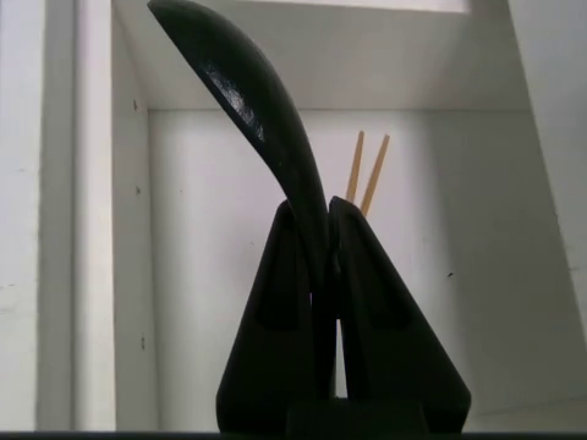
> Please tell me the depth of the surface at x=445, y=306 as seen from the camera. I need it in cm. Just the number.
33.6
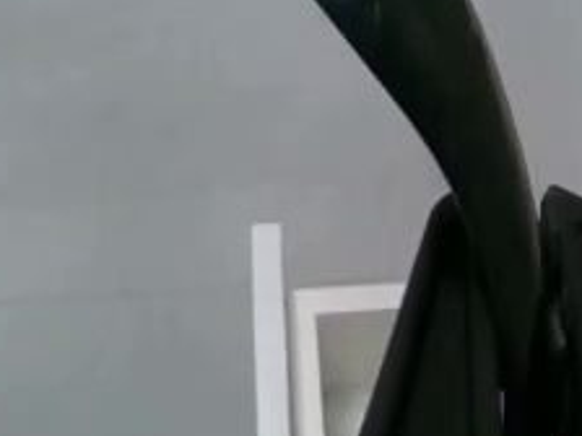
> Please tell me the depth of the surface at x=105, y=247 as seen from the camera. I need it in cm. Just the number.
132.0
